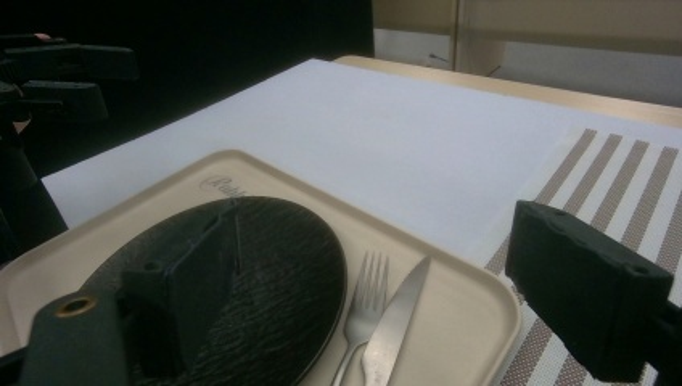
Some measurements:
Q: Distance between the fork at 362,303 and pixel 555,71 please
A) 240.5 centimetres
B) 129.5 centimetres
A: A
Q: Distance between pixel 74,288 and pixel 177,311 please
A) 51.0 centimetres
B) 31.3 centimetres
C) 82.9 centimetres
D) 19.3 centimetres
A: B
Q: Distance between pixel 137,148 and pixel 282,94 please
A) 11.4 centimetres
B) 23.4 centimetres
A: B
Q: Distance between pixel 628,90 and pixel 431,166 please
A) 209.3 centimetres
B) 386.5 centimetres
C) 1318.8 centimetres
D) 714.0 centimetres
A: A
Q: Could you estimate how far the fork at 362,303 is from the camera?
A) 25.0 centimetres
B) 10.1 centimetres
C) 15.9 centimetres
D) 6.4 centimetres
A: A
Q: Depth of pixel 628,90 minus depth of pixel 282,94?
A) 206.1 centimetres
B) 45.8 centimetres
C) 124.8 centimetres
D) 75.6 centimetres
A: C
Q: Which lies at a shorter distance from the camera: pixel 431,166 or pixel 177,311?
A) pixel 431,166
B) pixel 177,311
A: B
